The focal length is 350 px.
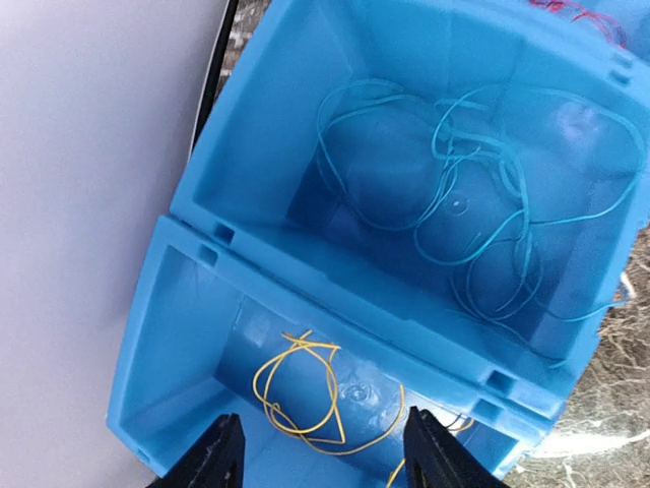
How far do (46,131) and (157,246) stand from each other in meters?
0.146

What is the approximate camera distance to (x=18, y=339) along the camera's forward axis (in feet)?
0.606

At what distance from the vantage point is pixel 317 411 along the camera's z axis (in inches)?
9.85

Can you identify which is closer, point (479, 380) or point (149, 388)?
point (479, 380)

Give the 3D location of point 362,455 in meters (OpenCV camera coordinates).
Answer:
(0.036, 0.165, 0.239)

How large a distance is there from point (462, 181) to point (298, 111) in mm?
120

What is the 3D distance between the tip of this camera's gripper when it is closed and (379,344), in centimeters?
4.5

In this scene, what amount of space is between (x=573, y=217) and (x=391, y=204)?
0.133m

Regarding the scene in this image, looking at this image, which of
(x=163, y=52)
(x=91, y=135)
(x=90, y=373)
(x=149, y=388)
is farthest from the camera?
(x=163, y=52)

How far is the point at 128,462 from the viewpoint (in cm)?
29.3

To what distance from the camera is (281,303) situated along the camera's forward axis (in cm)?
14.1

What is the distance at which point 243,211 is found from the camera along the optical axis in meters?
0.206

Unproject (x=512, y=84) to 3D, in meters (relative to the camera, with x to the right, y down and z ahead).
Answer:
(0.101, -0.083, 0.147)

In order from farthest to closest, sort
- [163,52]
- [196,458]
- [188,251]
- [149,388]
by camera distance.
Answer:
[163,52], [149,388], [188,251], [196,458]

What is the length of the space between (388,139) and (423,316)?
14.1 centimetres

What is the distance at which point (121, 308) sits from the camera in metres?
0.288

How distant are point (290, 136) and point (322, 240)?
78mm

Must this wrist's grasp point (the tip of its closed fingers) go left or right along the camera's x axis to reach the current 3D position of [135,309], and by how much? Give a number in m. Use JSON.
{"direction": "left", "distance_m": 0.099}

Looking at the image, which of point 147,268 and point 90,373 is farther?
point 90,373

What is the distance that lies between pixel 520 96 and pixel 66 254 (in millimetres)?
326

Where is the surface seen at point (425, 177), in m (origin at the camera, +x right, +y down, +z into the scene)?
(0.076, -0.047, 0.232)

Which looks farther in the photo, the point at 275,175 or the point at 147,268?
the point at 275,175

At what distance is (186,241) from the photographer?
0.156 metres

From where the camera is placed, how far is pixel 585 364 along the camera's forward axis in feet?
0.485

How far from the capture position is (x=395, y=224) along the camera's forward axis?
0.782 feet

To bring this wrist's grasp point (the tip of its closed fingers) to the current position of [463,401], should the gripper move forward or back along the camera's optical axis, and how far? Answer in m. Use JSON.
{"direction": "forward", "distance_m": 0.025}

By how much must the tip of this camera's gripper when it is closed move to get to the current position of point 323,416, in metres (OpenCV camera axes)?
(0.003, 0.078, 0.156)
